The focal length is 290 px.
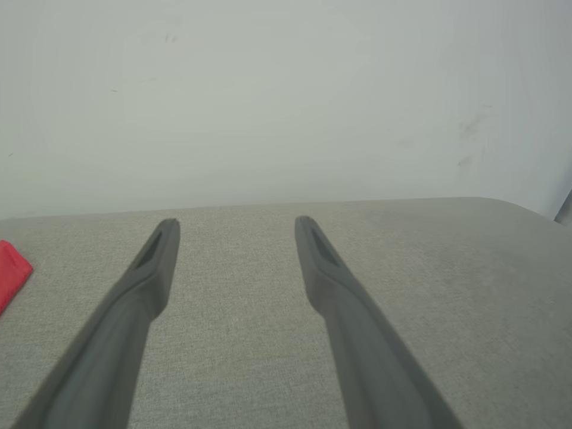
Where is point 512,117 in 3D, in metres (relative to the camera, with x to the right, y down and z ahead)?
(0.590, -0.255, 0.803)

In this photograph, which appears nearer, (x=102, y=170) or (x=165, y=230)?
(x=165, y=230)

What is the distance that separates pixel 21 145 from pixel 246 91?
44.6 centimetres

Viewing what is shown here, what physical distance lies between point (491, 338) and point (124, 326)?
333mm

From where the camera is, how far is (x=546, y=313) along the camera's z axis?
1.079 feet

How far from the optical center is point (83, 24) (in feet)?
1.406

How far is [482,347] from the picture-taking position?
279mm

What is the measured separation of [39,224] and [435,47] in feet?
2.694

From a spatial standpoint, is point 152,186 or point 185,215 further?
point 152,186

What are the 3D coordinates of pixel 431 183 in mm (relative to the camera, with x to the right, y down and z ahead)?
(386, -84, 826)

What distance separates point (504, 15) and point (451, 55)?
0.146 metres

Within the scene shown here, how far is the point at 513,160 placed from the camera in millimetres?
880

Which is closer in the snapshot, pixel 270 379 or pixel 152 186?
pixel 270 379

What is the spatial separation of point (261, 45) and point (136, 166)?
1.132 ft

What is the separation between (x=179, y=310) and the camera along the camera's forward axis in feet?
0.859

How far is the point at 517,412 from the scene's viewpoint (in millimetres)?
234

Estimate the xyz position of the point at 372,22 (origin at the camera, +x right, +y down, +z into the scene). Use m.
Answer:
(0.170, -0.380, 0.579)

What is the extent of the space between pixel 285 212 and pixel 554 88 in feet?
2.779

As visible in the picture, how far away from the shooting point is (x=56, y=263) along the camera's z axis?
0.294m

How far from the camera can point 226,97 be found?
1.830 feet

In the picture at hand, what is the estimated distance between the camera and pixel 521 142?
85.6 centimetres

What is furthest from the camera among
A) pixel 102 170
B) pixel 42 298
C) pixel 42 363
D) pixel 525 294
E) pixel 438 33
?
pixel 438 33

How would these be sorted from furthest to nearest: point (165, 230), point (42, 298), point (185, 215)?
point (185, 215) → point (42, 298) → point (165, 230)
